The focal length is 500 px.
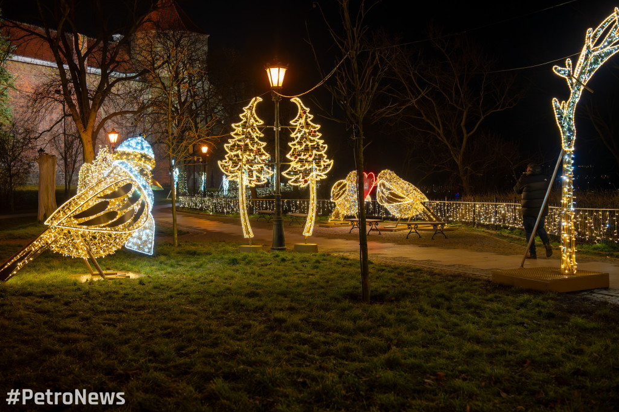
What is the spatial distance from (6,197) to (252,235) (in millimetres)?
27844

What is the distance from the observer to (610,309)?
19.8 ft

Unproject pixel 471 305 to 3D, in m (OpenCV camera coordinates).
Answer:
(2.07, 1.28, 6.43)

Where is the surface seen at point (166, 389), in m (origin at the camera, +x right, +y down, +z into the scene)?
(-1.11, 1.42, 3.90)

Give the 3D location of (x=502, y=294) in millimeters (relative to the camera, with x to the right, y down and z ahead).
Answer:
(2680, 1232, 6965)

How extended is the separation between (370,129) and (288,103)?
7196 mm

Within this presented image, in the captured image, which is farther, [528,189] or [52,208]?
[52,208]

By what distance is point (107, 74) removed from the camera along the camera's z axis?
17.8m

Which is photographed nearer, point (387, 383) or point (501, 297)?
point (387, 383)

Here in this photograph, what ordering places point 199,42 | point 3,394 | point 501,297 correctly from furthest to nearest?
point 199,42 > point 501,297 > point 3,394

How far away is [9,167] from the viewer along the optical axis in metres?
31.8

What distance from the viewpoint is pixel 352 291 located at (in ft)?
24.0

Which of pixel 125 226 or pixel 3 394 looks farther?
pixel 125 226

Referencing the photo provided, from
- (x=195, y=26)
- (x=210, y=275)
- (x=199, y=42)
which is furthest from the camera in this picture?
(x=195, y=26)

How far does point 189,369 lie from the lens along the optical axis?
4293 mm

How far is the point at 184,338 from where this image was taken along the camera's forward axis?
16.8 ft

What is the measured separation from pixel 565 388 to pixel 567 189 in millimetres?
4482

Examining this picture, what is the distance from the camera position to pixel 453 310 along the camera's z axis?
20.3 feet

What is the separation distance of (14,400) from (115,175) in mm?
6151

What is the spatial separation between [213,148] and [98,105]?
19.3m

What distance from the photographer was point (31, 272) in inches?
360

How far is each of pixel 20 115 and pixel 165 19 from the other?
1548 centimetres

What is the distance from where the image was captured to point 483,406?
138 inches
